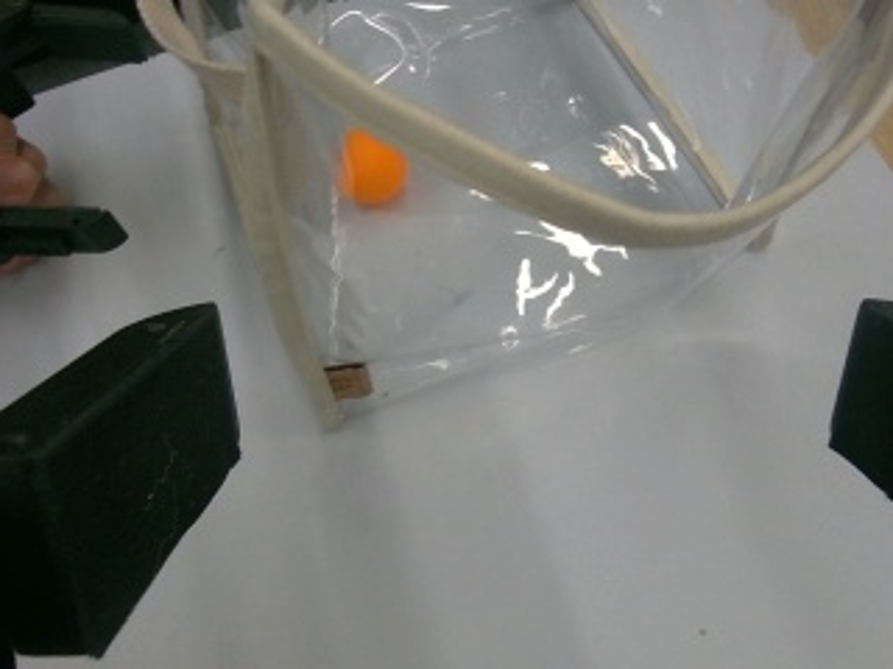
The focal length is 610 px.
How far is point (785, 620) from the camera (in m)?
0.264
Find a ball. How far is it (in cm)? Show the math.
Position in the image: (375, 168)
Edges: (342, 164), (405, 177)
Apparent size = sqrt((405 - 342)^2 + (177 - 164)^2) = 64 px
Real size: about 3.5 cm
Depth = focal length * real size / apparent size = 610 * 3.5 / 64 = 33.4 cm
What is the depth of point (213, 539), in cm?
28.4
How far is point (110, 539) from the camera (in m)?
0.062
